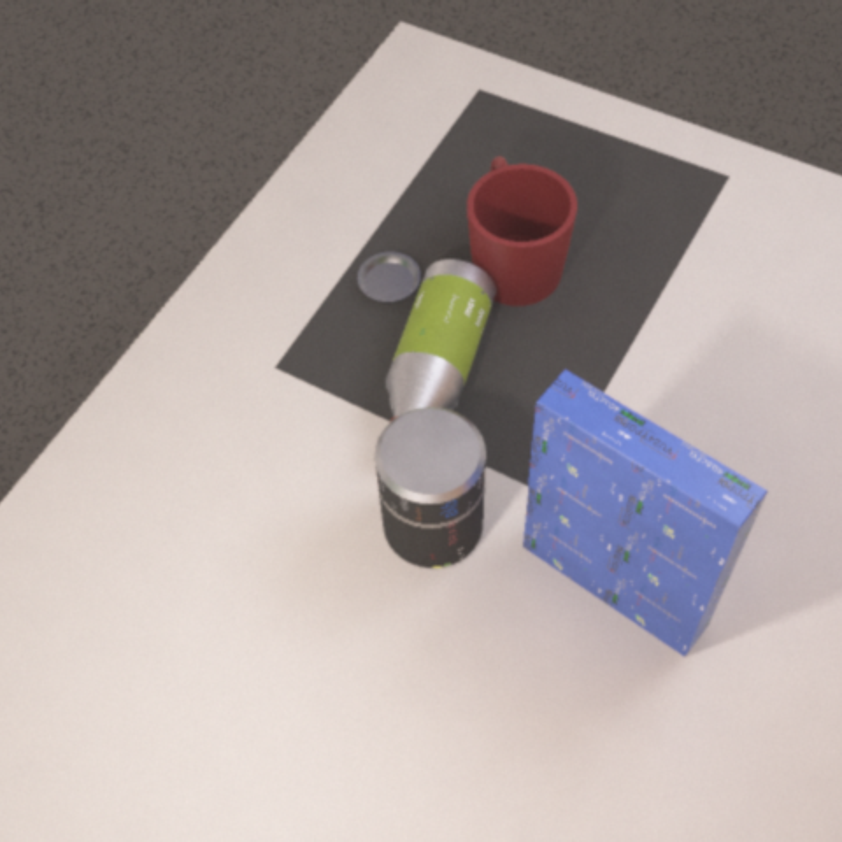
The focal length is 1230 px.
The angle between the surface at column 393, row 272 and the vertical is 89°.
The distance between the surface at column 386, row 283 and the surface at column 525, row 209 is 5.1 inches.
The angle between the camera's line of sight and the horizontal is 58°.
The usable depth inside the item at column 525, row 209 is 2.9 inches.
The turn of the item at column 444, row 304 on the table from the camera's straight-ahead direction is 19°.
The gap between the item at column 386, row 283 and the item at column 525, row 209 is 1.7 inches.
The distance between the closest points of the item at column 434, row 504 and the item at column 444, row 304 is 0.6 inches.
